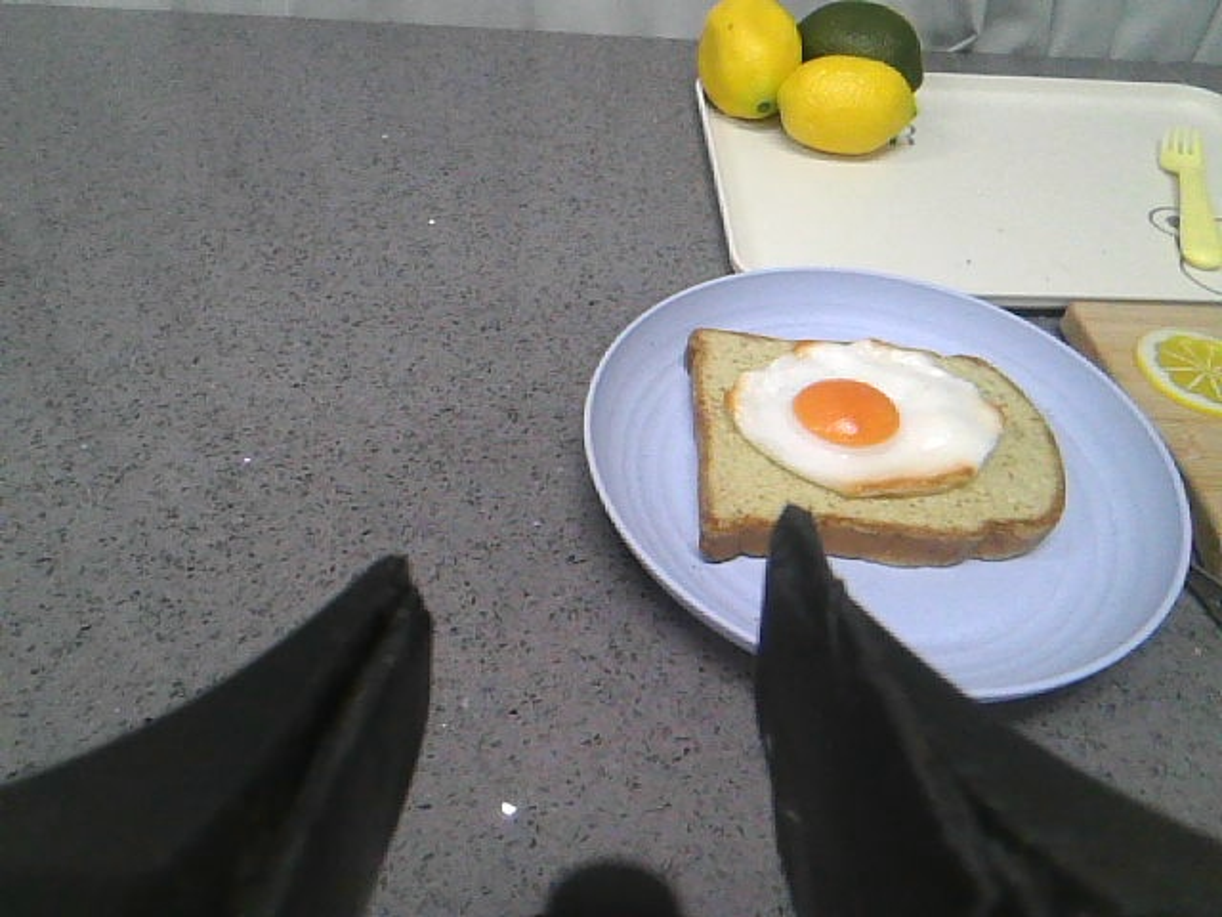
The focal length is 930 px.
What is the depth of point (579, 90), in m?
0.65
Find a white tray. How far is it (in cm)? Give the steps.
Pixel: (1028, 199)
Endpoints: (718, 191), (1173, 191)
Size in the image = 1173 - 718 = 455 px
Physical size ≈ 28.1 cm
Distance from the camera = focal length * physical size / size in the image = 930 * 28.1 / 455 = 57.4 cm
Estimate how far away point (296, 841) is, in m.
0.08
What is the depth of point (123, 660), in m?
0.31
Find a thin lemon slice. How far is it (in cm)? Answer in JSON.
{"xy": [1177, 358], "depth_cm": 42.4}
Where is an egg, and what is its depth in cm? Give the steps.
Pixel: (863, 419)
Endpoints: (732, 418), (1001, 418)
Size in the image = 1001 - 732 = 269 px
Physical size ≈ 10.4 cm
Distance from the camera = focal length * physical size / size in the image = 930 * 10.4 / 269 = 36.0 cm
